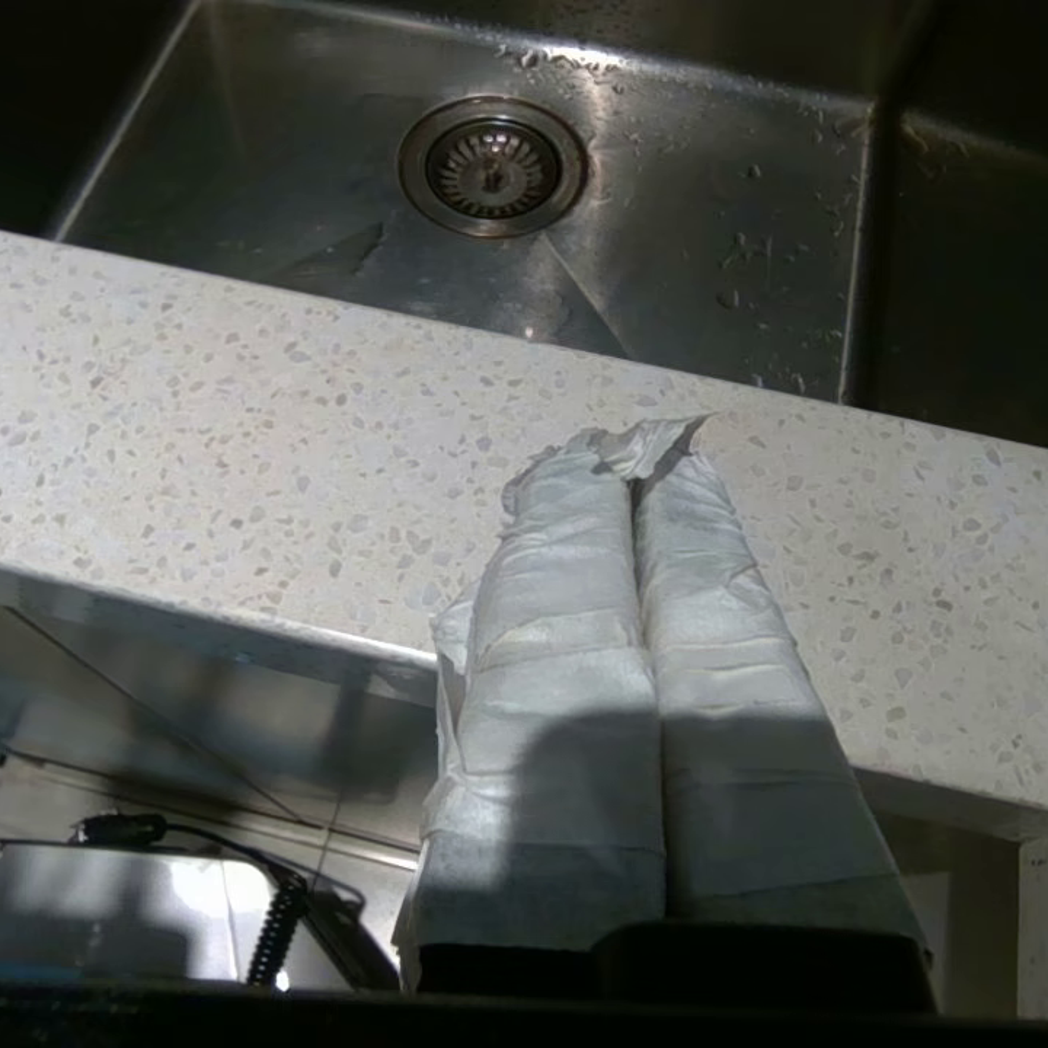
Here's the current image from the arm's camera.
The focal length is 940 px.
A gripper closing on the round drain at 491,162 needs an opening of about 4.5 in.
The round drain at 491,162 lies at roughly 23.0 in from the camera.
